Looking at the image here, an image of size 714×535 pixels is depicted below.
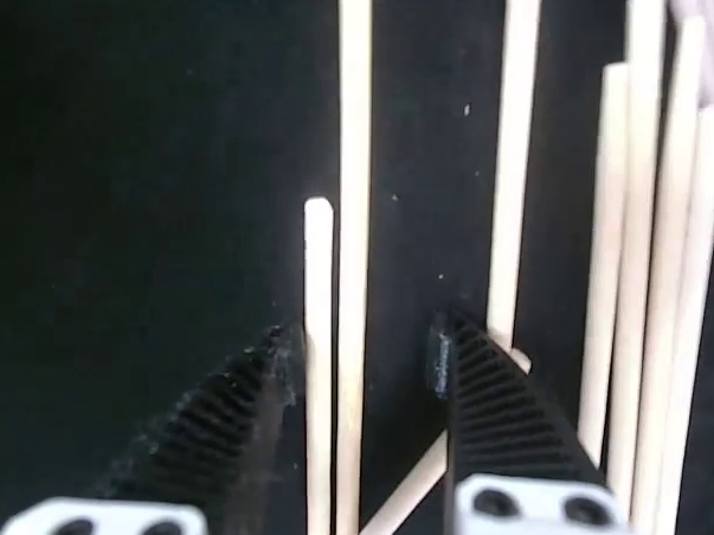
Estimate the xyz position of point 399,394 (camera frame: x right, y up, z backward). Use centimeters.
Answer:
(1.1, -3.2, -13.4)

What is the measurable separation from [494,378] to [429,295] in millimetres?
27

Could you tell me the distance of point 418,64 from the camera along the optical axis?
106 mm

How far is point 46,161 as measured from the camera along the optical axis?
10.9 cm

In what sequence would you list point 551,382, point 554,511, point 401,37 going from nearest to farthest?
point 554,511
point 401,37
point 551,382

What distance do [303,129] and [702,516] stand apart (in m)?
0.150

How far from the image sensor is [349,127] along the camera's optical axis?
0.359ft

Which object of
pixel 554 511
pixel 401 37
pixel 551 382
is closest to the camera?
pixel 554 511

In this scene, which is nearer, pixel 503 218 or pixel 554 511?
pixel 554 511

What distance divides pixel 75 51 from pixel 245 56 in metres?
0.032

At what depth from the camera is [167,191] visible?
0.112 m

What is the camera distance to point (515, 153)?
0.371 feet

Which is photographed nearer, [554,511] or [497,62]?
[554,511]

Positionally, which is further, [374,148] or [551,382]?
[551,382]

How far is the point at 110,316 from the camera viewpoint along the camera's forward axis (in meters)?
0.122

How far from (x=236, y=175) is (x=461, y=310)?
59 mm

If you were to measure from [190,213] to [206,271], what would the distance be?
0.014 meters

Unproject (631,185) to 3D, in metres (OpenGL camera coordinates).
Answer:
(0.059, 0.018, -0.116)

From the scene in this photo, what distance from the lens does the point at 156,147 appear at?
0.109 meters

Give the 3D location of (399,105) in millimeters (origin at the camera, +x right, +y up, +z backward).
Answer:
(9, 33, -108)

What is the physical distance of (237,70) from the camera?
10.4 centimetres

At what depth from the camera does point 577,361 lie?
0.133m

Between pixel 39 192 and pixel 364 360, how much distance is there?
0.080 m
